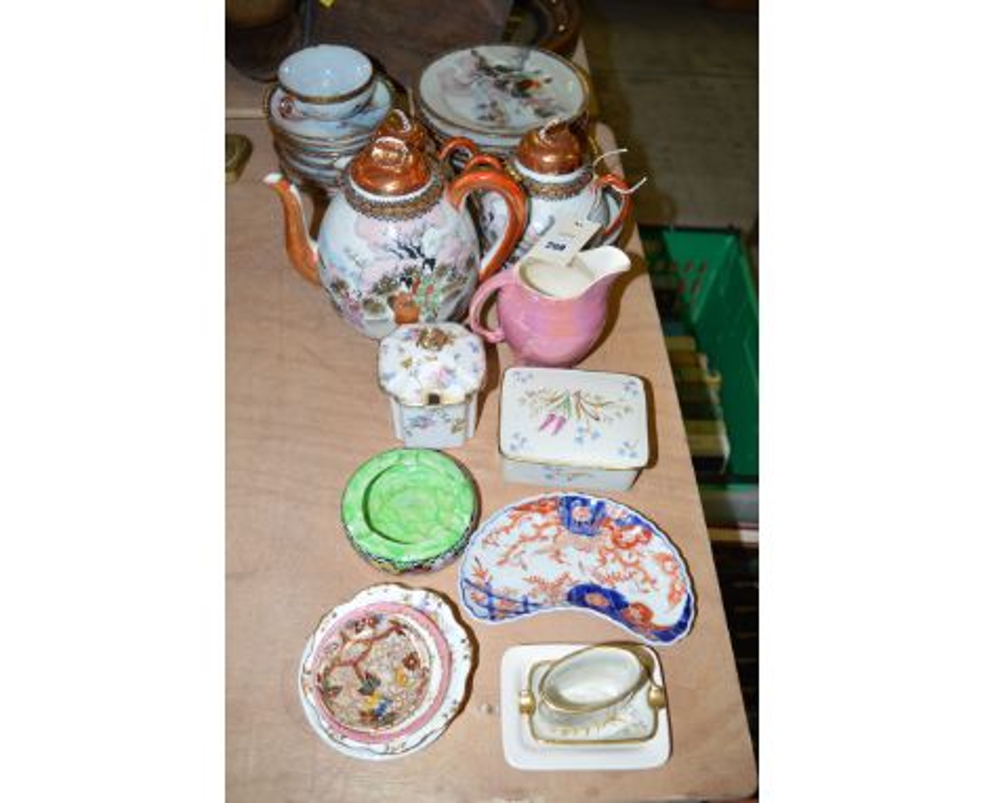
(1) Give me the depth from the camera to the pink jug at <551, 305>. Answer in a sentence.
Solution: The pink jug at <551, 305> has a depth from the camera of 937 millimetres.
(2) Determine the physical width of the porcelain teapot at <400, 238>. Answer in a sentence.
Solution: The real width of the porcelain teapot at <400, 238> is roughly 198 millimetres.
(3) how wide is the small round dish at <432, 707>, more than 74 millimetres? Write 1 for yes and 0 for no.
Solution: 1
